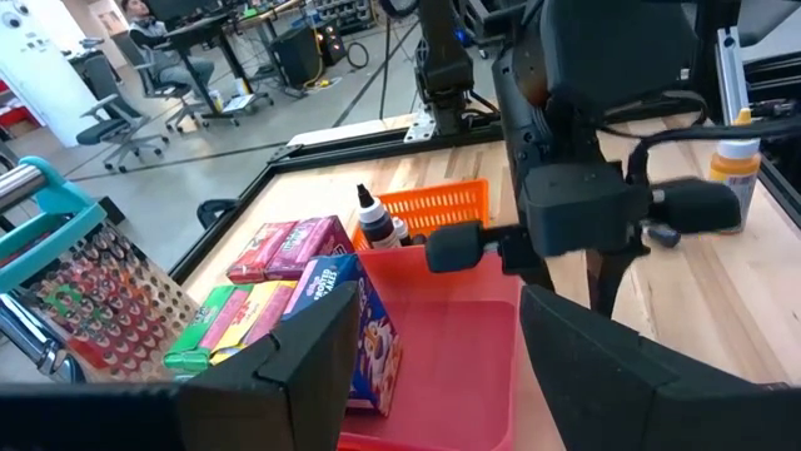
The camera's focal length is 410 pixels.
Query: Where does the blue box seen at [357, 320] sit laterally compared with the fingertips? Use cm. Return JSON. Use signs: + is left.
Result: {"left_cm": 2.1}
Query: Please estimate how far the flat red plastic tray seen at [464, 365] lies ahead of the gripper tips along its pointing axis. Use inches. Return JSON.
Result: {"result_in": 7.7}
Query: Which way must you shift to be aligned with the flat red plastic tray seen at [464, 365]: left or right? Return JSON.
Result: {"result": "right"}
